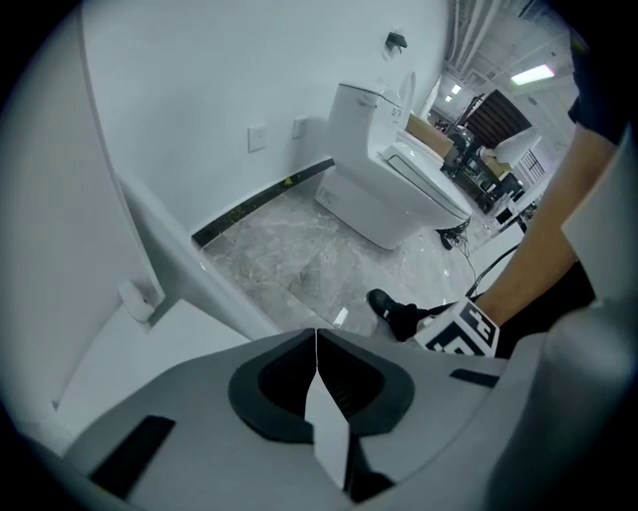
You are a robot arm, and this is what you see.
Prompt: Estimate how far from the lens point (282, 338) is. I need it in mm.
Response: 84 mm.

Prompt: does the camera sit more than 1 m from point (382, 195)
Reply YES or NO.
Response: NO.

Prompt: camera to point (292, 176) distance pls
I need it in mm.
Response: 817 mm.

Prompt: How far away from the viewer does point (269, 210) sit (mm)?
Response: 768 mm.

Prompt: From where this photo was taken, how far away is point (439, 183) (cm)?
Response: 41.9 cm.

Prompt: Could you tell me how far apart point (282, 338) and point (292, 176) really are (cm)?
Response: 90.3 cm.

